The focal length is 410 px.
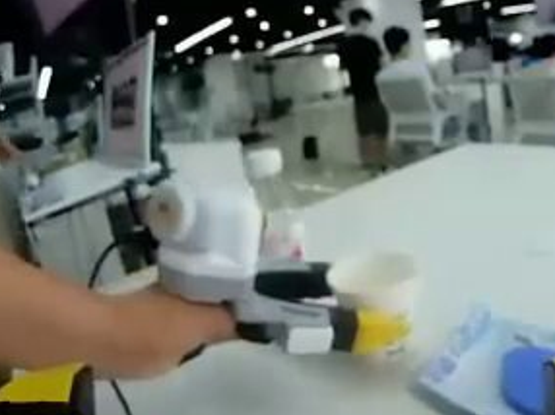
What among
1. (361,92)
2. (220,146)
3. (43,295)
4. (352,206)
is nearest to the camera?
(43,295)

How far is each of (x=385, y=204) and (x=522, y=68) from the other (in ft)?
6.75

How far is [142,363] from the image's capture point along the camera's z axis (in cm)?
24.1

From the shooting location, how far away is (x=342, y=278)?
32.8 centimetres

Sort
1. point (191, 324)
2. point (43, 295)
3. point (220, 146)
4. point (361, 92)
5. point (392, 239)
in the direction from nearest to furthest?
1. point (43, 295)
2. point (191, 324)
3. point (392, 239)
4. point (220, 146)
5. point (361, 92)

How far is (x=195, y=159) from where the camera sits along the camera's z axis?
2120mm

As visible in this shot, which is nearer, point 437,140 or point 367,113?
point 437,140

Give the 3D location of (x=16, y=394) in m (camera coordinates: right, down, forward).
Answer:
(-0.067, 0.048, 0.081)

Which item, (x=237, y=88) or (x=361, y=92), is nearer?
(x=361, y=92)

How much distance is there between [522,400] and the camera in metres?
0.22

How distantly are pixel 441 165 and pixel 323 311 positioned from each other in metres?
0.77

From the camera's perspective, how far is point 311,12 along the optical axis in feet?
16.44

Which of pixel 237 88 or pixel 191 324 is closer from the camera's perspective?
pixel 191 324

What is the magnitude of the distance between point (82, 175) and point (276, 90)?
4.46m

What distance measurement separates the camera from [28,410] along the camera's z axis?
0.08 m

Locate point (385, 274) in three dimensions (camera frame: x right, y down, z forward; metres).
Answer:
(0.088, 0.055, 0.327)

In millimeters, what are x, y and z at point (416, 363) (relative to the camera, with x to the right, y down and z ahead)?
(112, 130, 309)

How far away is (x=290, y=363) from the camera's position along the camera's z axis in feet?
1.14

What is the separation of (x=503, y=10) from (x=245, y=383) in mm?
5665

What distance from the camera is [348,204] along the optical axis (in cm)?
77.3

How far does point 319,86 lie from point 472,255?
468.6cm

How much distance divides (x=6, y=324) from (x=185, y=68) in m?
5.12

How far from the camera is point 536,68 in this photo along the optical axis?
79.29 inches
